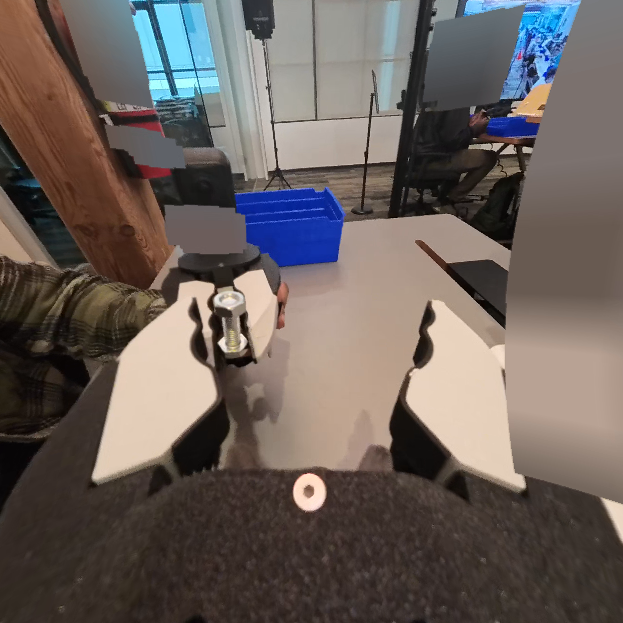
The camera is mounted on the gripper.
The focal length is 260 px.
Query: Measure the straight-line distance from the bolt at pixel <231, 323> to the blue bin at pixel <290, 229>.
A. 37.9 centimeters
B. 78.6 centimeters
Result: A. 37.9 centimeters
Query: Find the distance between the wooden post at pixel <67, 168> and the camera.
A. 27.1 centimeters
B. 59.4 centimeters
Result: B. 59.4 centimeters
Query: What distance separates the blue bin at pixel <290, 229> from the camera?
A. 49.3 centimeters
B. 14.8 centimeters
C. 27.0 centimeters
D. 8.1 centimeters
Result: A. 49.3 centimeters
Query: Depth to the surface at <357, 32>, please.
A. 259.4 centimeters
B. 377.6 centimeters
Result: B. 377.6 centimeters
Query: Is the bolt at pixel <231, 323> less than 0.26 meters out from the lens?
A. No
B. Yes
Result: B. Yes
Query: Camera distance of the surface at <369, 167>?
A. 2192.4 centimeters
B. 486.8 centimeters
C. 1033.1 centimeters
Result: B. 486.8 centimeters
